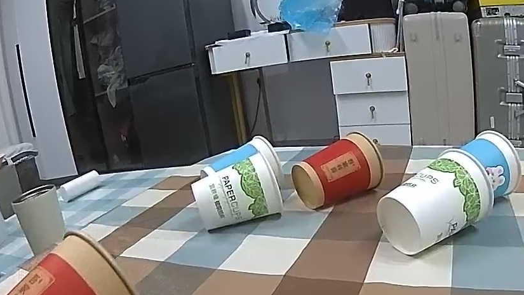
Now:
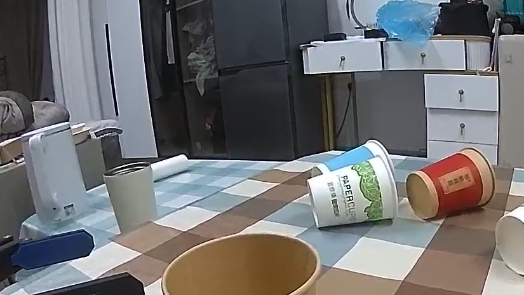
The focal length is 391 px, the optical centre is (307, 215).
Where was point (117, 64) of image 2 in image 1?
[30, 85]
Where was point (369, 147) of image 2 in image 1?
[254, 143]
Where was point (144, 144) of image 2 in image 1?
[63, 162]
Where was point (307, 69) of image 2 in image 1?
[214, 69]
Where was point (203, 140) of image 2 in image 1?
[120, 152]
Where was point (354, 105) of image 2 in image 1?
[265, 99]
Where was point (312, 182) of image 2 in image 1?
[196, 186]
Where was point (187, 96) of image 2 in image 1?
[100, 109]
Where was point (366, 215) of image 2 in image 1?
[251, 212]
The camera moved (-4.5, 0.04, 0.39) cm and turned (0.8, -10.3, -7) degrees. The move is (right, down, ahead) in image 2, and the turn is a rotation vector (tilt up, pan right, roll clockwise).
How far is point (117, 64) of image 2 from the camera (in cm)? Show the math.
In image 1: (30, 85)
Lens distortion: too large to triangulate
Depth by eye ~ 289.1 cm
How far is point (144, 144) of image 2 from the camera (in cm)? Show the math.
In image 1: (63, 162)
Lens distortion: too large to triangulate
Depth by eye ~ 303.1 cm
